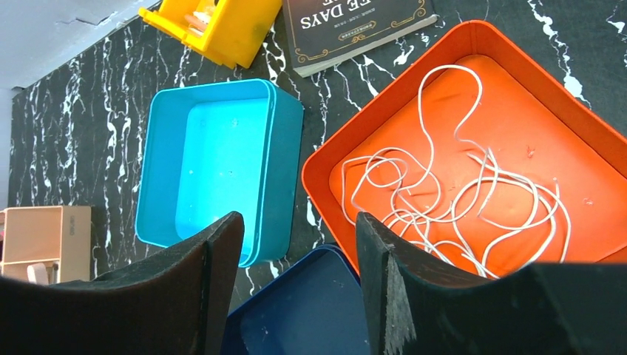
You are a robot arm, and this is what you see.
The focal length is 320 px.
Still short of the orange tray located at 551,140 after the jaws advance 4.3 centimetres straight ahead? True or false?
true
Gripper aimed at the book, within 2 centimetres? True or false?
false
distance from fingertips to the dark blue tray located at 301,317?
21.6 centimetres
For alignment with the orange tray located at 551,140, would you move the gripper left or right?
right
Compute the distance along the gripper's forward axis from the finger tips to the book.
24.9 centimetres
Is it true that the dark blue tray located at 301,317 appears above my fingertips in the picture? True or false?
false
